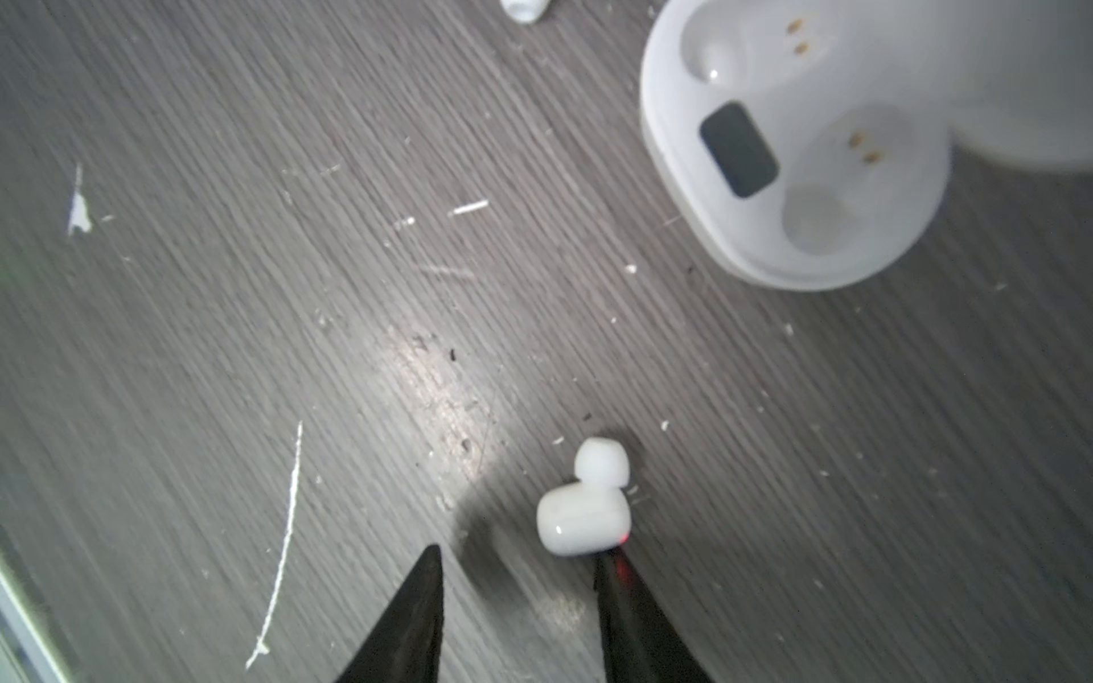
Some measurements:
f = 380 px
With the glossy two-lobed white earbud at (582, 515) as reference, answer right or left: where is the charging case at (806, 103) in the image?
=> Right
Quick check: is the glossy two-lobed white earbud narrow enough for fingers that open to 5 centimeters? Yes or no?
=> Yes
With respect to the image's vertical axis, is the glossy two-lobed white earbud displaced down or up from the charging case at (806, 103)?
=> Down
